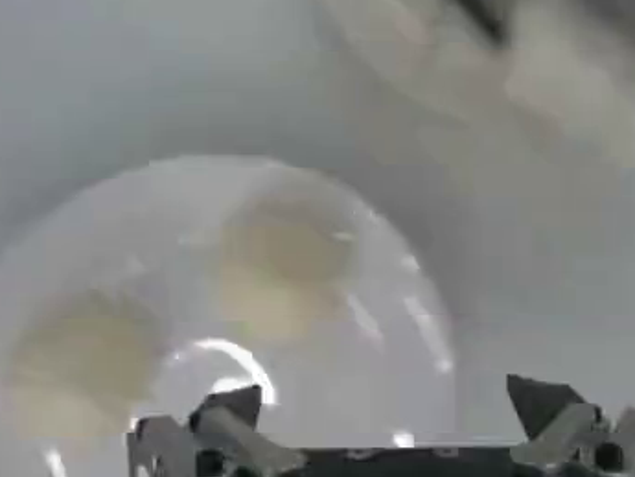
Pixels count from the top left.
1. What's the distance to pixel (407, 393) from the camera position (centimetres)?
41.6 centimetres
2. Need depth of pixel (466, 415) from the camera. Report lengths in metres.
0.443 metres
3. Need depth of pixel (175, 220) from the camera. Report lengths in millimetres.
362 millimetres
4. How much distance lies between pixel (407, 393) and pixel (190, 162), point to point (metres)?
0.213 metres
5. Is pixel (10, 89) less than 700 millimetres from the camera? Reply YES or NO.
YES
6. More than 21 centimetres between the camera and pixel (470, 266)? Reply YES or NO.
YES
